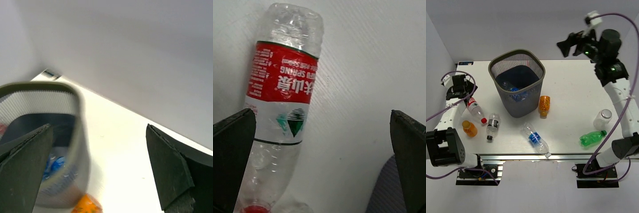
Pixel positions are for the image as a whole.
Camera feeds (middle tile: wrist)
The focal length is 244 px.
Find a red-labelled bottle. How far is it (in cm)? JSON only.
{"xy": [282, 110], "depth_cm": 21.5}
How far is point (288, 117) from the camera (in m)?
0.22
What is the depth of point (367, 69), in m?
0.31
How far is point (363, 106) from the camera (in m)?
0.32
